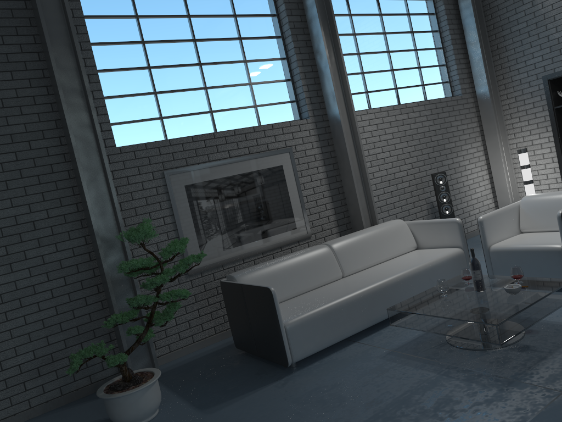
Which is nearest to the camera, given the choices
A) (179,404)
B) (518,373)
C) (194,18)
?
(518,373)

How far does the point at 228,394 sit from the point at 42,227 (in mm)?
2040

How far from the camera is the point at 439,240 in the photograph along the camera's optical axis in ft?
16.1

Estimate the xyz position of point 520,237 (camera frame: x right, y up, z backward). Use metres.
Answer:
(2.24, -0.25, -4.56)

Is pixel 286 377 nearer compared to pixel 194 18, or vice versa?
pixel 286 377

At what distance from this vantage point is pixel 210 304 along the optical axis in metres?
4.73

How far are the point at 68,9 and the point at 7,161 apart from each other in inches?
51.7

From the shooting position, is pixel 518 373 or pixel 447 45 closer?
pixel 518 373

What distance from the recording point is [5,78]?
12.8 ft

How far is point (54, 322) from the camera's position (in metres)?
3.99

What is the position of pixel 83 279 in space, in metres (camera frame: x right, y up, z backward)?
(-1.68, -0.58, -4.13)

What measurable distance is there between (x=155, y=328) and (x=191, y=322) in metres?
0.36

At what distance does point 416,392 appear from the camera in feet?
9.44

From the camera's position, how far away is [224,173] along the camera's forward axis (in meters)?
4.89

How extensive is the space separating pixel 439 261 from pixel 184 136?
9.02 ft

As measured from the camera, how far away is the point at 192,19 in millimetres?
5048

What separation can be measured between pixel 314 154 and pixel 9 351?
3496 millimetres

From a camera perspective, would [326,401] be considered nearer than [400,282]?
Yes

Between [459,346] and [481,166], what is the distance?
4.44 metres

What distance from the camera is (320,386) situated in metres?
3.25

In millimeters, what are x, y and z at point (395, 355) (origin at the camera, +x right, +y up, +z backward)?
(815, -1031, -3468)

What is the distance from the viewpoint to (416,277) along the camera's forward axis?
4.30 m

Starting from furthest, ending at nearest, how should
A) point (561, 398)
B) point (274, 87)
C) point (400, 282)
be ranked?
point (274, 87)
point (400, 282)
point (561, 398)
